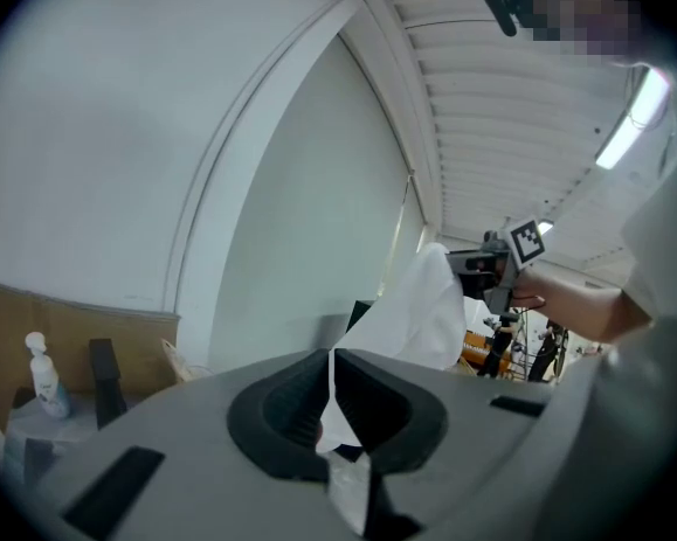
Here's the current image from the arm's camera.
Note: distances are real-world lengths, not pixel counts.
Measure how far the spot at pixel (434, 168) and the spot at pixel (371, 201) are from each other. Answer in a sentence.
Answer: The distance from the spot at pixel (434, 168) to the spot at pixel (371, 201) is 1550 mm.
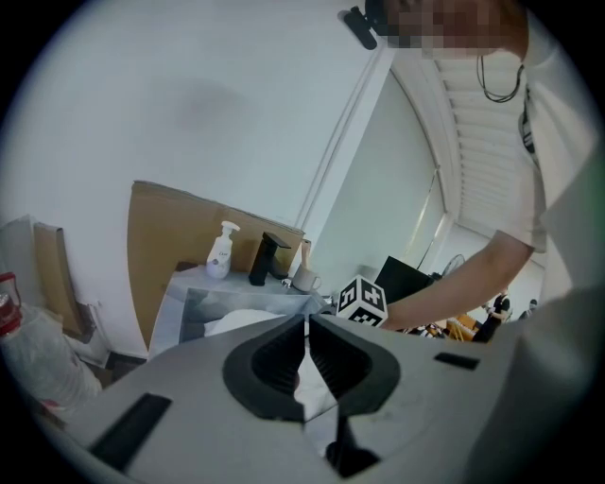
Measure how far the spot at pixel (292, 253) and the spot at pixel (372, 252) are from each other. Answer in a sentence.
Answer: The distance from the spot at pixel (292, 253) to the spot at pixel (372, 252) is 1049 mm.
